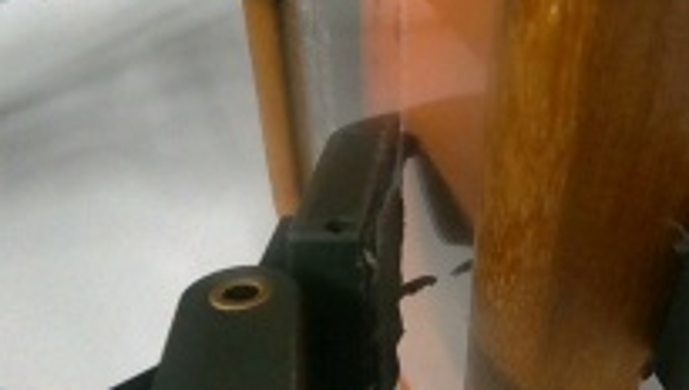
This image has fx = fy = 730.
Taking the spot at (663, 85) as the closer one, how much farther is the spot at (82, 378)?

Depth difference is 16.7 cm.

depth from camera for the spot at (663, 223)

Depth: 7.1 cm.

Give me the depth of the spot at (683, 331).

It's 7.7 cm away.

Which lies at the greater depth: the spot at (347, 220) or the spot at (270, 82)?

I think the spot at (270, 82).

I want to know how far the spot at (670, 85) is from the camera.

I'd say 6.0 cm.

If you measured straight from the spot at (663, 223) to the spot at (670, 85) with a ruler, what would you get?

My estimate is 1.7 cm.

